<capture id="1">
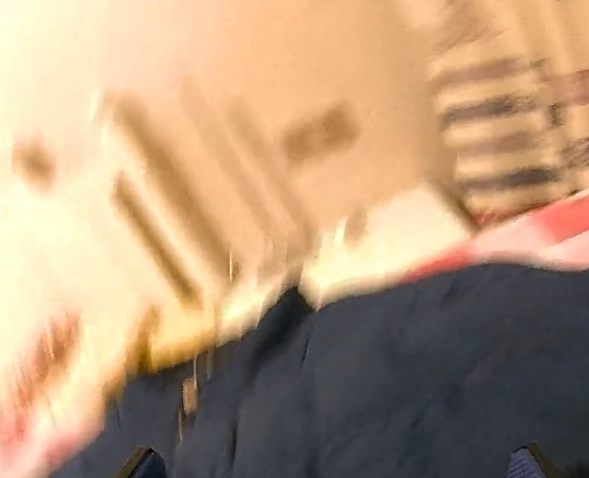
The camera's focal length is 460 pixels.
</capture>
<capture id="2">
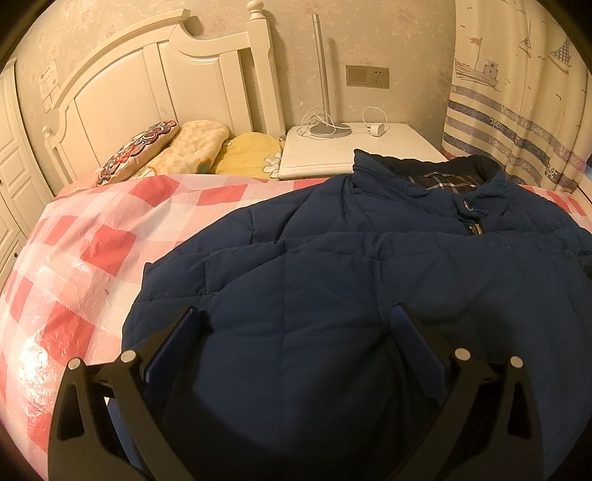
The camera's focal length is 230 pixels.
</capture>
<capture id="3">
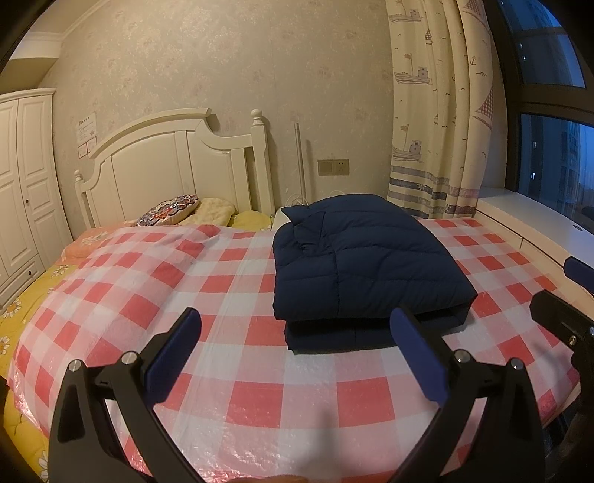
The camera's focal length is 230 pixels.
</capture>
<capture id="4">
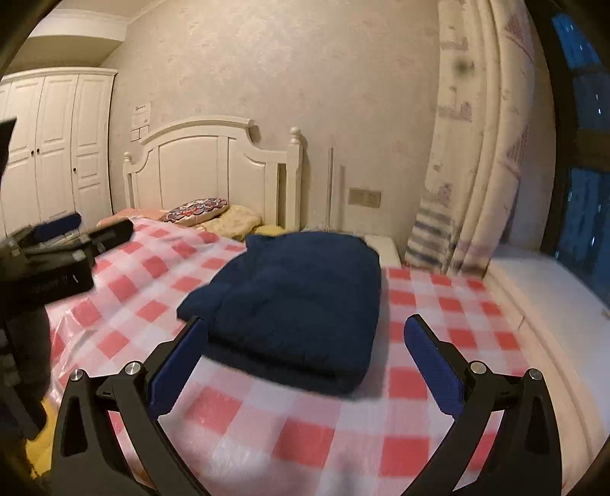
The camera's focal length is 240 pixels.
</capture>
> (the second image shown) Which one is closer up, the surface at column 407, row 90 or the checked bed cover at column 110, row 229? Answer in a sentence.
Pretty sure it's the checked bed cover at column 110, row 229.
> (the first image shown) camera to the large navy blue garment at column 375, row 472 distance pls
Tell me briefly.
Somewhere near 18.6 centimetres.
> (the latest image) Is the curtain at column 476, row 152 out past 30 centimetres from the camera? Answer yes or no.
Yes
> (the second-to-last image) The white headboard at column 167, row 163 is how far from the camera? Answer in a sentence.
It's about 118.4 centimetres away.
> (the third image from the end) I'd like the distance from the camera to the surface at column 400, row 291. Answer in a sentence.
The surface at column 400, row 291 sits about 12.8 centimetres away.
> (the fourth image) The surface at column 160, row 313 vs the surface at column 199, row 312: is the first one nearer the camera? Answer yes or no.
No
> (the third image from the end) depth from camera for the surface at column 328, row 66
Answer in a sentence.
It's 70.7 centimetres away.
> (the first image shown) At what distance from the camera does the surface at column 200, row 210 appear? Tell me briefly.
About 121.0 centimetres from the camera.
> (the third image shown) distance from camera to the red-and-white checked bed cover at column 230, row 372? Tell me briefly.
Roughly 25.0 centimetres.
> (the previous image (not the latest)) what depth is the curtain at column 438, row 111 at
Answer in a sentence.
It's 67.5 centimetres away.
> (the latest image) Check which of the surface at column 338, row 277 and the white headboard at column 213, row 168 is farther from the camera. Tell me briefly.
The white headboard at column 213, row 168.
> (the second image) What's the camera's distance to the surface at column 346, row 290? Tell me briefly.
Close to 13.0 centimetres.
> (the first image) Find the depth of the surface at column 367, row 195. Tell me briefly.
About 116.6 centimetres from the camera.
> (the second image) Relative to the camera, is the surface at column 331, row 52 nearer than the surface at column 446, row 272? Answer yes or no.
No
